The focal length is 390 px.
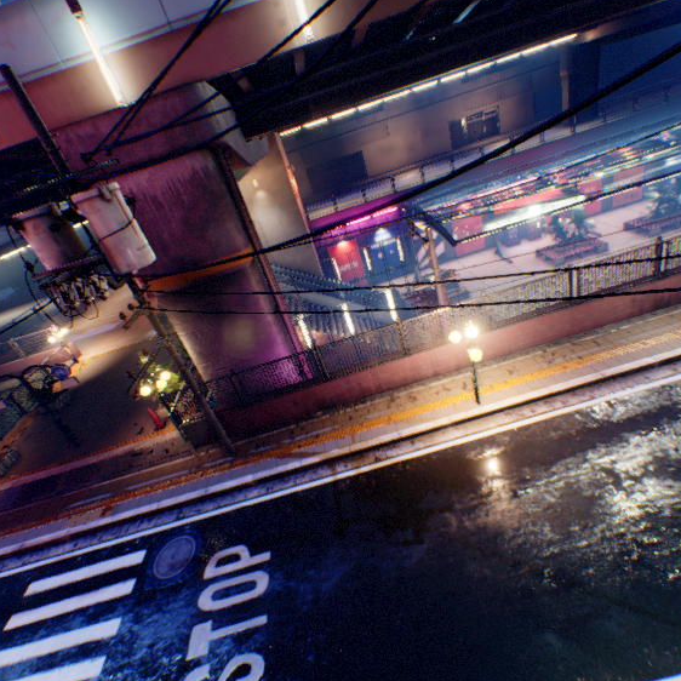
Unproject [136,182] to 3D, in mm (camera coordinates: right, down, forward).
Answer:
(-5317, -4129, 10063)

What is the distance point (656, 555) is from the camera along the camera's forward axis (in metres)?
6.65

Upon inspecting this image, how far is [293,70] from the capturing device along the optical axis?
499 inches

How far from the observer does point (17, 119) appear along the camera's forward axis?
32.2 feet

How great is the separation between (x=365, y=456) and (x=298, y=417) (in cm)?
277

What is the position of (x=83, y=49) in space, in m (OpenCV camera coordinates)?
(-6.18, -7.01, 9.23)

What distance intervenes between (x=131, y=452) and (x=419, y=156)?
48.7m

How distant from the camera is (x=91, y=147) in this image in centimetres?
952

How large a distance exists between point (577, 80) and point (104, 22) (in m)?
43.6

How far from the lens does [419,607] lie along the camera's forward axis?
703 cm

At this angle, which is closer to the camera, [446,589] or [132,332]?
[446,589]

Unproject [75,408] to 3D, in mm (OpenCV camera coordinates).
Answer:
(-11543, 2975, 17017)

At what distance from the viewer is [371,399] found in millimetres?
11981

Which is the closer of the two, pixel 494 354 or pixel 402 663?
pixel 402 663

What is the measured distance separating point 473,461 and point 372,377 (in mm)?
3737

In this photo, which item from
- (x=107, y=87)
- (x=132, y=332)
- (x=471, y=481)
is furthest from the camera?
(x=132, y=332)

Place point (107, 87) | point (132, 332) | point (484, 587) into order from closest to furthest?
1. point (484, 587)
2. point (107, 87)
3. point (132, 332)

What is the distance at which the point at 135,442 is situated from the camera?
13328 millimetres

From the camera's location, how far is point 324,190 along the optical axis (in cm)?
5184

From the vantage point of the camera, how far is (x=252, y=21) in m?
9.30

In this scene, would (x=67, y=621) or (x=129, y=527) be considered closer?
(x=67, y=621)

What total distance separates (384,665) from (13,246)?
27.0 meters

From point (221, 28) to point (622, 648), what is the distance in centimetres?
1450
